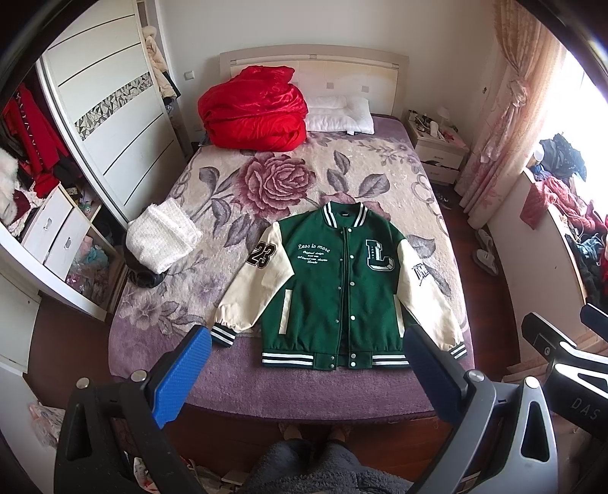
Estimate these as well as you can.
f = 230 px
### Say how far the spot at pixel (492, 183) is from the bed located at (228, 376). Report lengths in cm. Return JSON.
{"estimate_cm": 193.9}

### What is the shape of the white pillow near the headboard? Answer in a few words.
Roughly rectangular

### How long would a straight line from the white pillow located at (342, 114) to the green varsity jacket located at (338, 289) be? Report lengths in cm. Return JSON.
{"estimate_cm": 127.7}

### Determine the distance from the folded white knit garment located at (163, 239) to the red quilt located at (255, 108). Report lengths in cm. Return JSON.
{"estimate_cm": 85.2}

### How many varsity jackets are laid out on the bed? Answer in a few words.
Just one jacket

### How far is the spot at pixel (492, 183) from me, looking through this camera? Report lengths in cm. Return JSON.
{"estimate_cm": 122.5}

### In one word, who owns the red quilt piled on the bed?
Unknown

